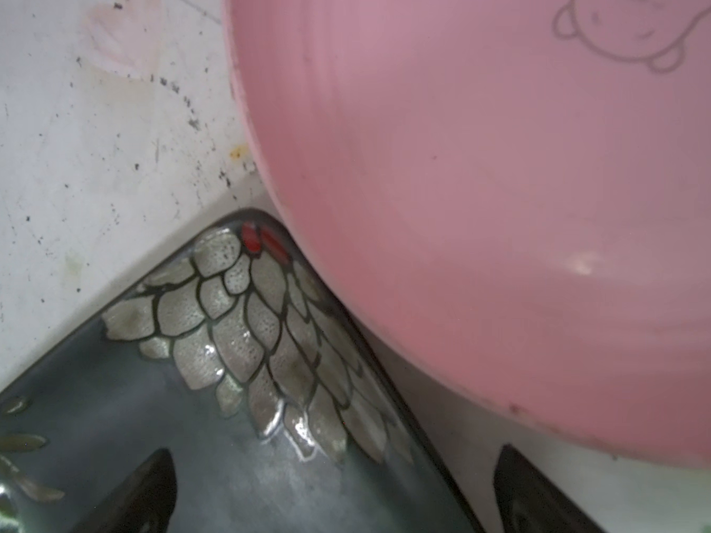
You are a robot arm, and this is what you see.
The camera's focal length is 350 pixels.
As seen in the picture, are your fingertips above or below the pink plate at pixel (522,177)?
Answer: below
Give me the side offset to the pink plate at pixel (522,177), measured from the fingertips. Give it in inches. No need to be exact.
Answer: right by 2
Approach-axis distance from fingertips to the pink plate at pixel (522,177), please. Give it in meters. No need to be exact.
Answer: 0.03
